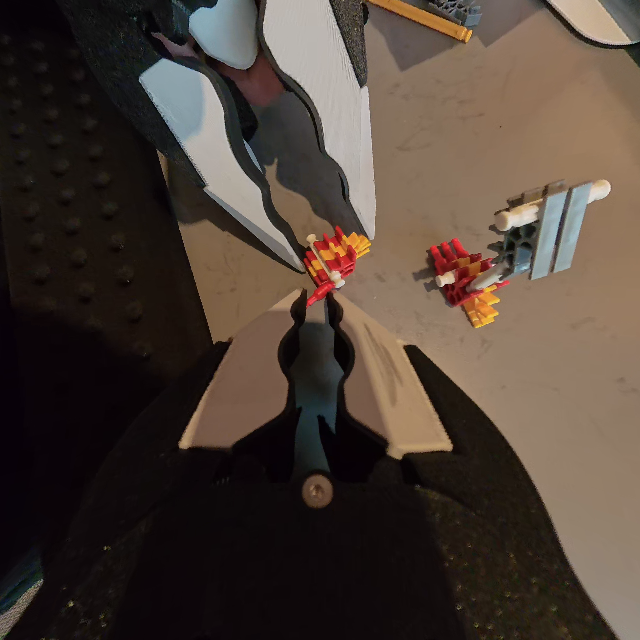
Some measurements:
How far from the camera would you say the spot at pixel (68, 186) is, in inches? 6.3
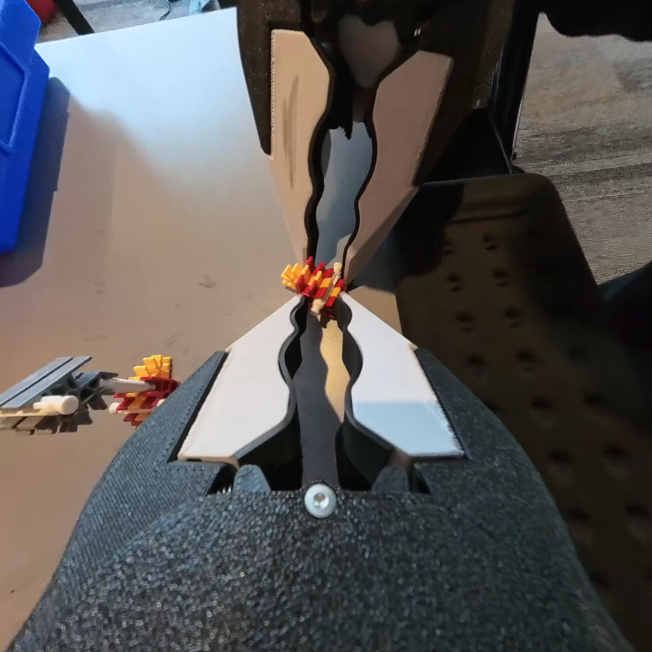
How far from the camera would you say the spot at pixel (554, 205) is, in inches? 5.9
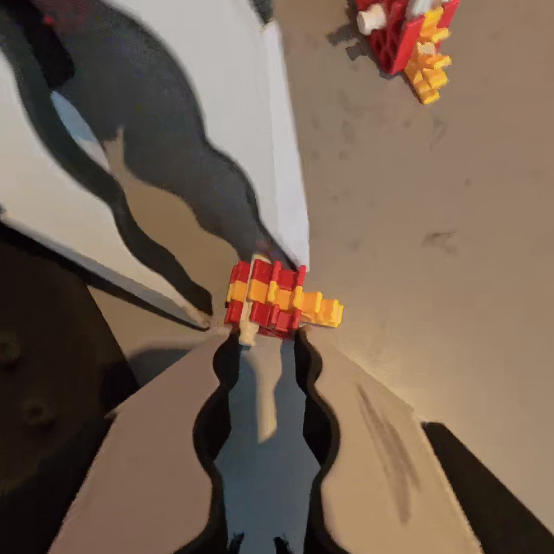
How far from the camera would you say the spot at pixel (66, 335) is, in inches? 5.4
